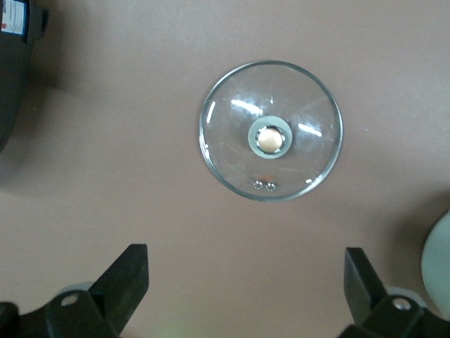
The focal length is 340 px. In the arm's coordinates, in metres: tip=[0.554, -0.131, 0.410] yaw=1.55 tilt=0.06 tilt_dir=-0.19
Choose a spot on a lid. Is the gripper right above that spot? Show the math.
Lid: at (238, 160)
Spot straight below the gripper: (263, 145)
Offset right in the image ≈ -0.045 m
Offset up in the image ≈ -0.035 m
Image right, in the arm's axes = (cos(yaw), sin(yaw)) = (cos(1.55), sin(1.55)) = (0.021, 1.000)
Image up, in the arm's axes = (-sin(yaw), cos(yaw)) = (-1.000, 0.021)
Move = offset right · image right + offset up · image up = -0.045 · (0.021, 1.000) + (-0.035) · (-1.000, 0.021) = (0.034, -0.046) m
Goal = tip + move = (0.554, -0.131) + (0.034, -0.046) = (0.588, -0.177) m
Distance to move = √(0.034² + (-0.046)²) = 0.057 m
Lined up (within 0.02 m)? 0.057 ≥ 0.02, so no
